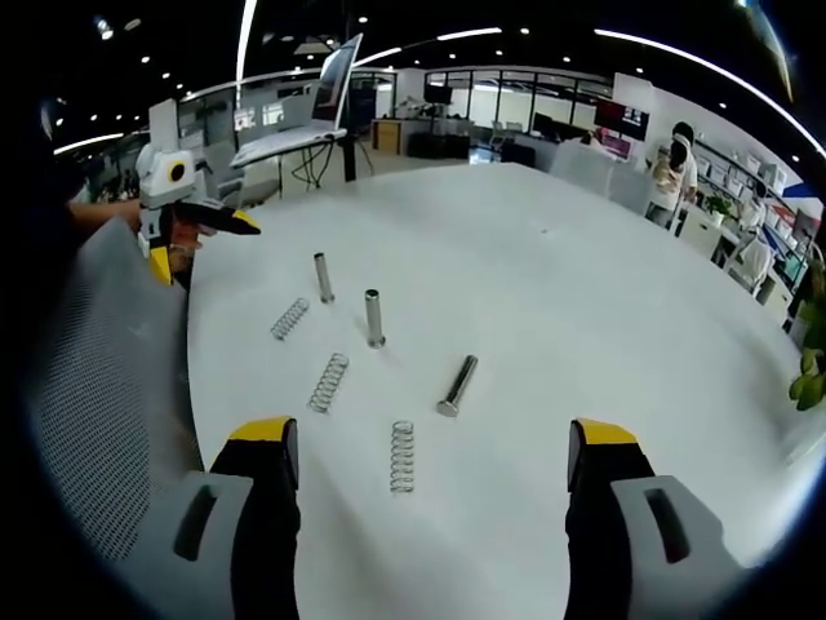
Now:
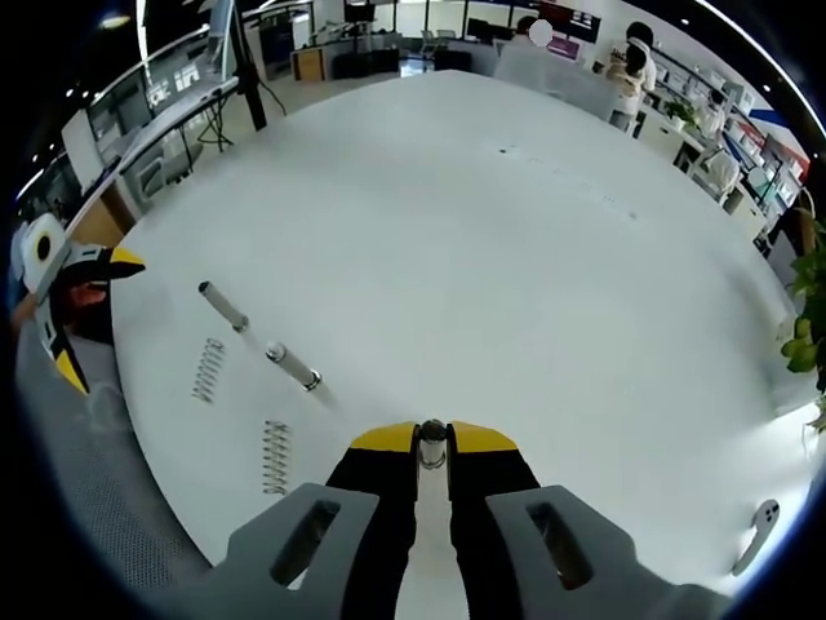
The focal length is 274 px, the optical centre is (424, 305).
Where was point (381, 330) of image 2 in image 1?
[436, 323]
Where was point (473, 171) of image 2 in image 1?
[518, 243]
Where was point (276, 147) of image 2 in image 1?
[363, 196]
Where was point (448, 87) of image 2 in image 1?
[510, 179]
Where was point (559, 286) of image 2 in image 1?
[571, 323]
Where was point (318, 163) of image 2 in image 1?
[401, 216]
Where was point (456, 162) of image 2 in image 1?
[507, 235]
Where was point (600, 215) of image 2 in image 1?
[616, 284]
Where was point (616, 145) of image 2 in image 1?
[646, 237]
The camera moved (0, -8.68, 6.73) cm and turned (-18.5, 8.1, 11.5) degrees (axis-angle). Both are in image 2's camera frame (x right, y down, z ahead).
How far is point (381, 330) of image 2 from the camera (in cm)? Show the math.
In image 1: (436, 323)
Lens distortion: small
Corrected for the turn = (436, 323) rotated by (18.5, -8.1, -11.5) degrees = (391, 234)
Shift in y = 234 - 330 = -96 px
Pixels from centre = 234 - 305 = -71 px
Depth = (focal length * move down - pixels from centre * move ahead) / shift = (274 * (-8.68) - (-71) * 6.73) / (-96) = (-2378.32 - (-477.83)) / (-96) = -1900.49 / (-96) = 19.8 cm
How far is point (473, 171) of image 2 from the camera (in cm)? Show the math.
In image 1: (518, 243)
Lens distortion: too large to triangulate
Depth by eye ≈ 32.1 cm
